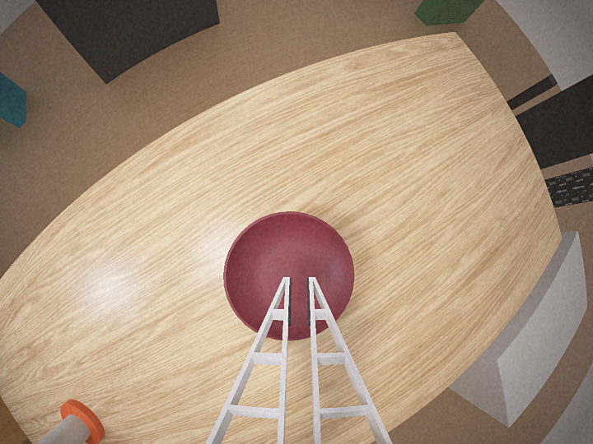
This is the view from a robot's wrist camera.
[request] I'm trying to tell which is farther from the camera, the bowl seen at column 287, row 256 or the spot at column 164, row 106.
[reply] the spot at column 164, row 106
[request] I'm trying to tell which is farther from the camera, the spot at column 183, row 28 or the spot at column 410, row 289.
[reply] the spot at column 183, row 28
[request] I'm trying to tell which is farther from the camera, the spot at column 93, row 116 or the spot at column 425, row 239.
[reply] the spot at column 93, row 116
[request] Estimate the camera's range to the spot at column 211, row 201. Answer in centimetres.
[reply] 29 cm
